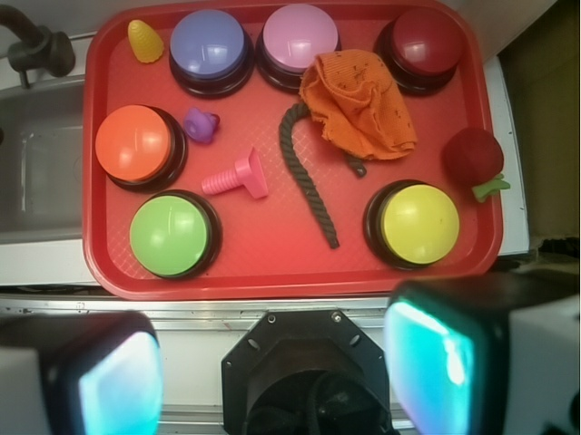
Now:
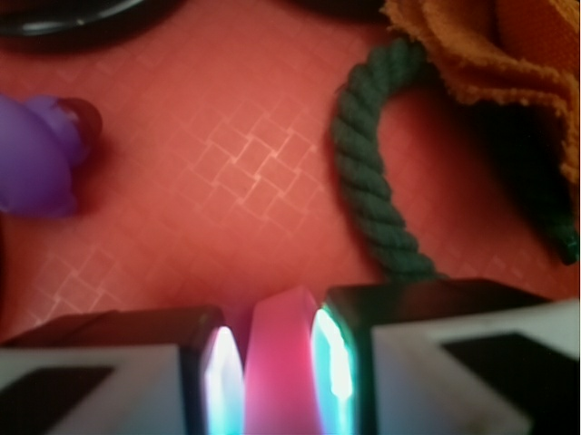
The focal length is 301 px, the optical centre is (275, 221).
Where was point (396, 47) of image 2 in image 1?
[300, 104]
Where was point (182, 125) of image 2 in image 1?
[239, 123]
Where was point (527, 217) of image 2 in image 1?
[346, 159]
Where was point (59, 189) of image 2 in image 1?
[210, 135]
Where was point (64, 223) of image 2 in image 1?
[205, 146]
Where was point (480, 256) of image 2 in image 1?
[325, 169]
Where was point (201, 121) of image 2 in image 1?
[244, 122]
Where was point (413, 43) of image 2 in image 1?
[305, 103]
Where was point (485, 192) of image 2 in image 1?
[330, 150]
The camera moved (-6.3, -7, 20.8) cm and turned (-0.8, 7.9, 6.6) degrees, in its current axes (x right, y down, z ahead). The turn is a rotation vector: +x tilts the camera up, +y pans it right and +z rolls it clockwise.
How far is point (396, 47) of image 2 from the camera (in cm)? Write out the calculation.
Same point in image 1: (300, 104)
Lens distortion: too large to triangulate
Depth ≈ 7.9 cm
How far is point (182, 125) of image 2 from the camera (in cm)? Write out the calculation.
Same point in image 1: (239, 123)
Lens distortion: small
Without the rotation = (239, 123) rotated by (0.8, -7.9, -6.6) degrees = (184, 123)
Parallax in x = 184 − 182 = 2 px, too small to triangulate
Depth ≈ 8.3 cm
